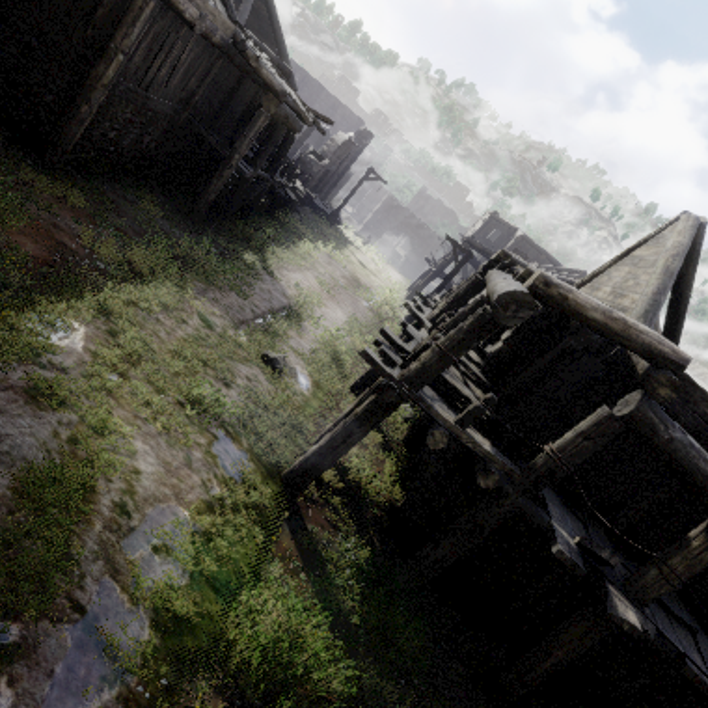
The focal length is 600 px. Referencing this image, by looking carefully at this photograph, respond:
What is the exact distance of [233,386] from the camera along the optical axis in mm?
11422

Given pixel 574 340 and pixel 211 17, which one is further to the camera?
pixel 211 17

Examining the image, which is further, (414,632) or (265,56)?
(265,56)

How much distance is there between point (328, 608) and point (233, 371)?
5.08m

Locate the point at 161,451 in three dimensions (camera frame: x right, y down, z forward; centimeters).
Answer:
(-266, 133, 813)

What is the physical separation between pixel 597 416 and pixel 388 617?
4.30 meters

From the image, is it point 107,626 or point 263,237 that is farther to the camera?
point 263,237

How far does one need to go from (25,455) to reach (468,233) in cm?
4589

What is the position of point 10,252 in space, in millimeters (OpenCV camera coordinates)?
(-5618, -1665, 9449)

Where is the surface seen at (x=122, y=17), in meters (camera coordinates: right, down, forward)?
(-5.19, -7.52, 12.87)

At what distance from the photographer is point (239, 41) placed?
17418mm

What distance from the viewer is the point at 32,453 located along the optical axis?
6.43 meters

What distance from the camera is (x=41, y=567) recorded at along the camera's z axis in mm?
5345

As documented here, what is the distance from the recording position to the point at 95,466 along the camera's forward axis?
6940 millimetres

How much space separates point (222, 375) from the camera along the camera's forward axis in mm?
11189

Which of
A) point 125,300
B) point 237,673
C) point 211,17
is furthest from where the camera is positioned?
point 211,17

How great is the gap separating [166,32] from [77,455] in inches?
475

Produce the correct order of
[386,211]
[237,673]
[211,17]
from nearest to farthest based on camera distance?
[237,673] < [211,17] < [386,211]

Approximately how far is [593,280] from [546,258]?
27.6 metres

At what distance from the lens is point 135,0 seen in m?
12.8

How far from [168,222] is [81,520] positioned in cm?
1250

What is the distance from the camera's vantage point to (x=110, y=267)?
11852 millimetres

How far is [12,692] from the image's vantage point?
14.4 ft
